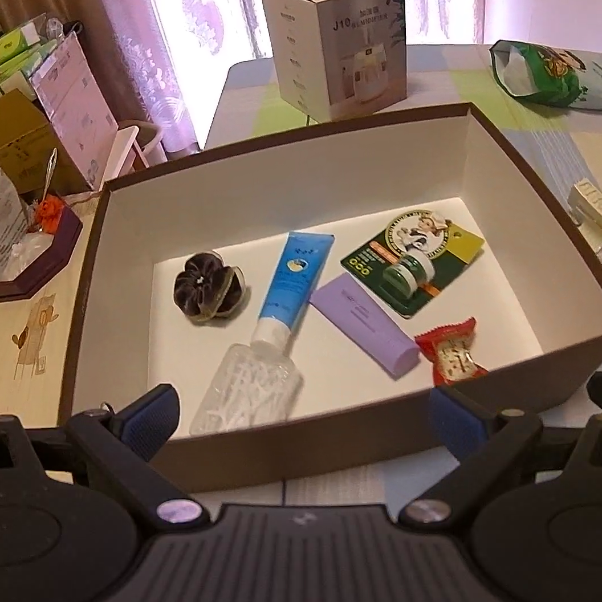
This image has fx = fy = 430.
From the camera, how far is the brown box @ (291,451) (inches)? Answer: The z-distance from the camera to the brown box @ (291,451) is 9.2 inches.
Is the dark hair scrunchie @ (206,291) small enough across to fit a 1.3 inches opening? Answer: no
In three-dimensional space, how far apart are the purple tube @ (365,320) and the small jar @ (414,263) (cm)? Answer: The Euclidean distance from the purple tube @ (365,320) to the small jar @ (414,263) measures 6.7 centimeters.
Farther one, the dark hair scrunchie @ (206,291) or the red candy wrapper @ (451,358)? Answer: In this photo, of the dark hair scrunchie @ (206,291) and the red candy wrapper @ (451,358), the more distant one is the dark hair scrunchie.
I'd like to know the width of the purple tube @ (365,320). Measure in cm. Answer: The purple tube @ (365,320) is approximately 3.5 centimeters in width.
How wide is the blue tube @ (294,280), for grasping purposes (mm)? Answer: A grasp on the blue tube @ (294,280) requires a jaw opening of about 36 millimeters.
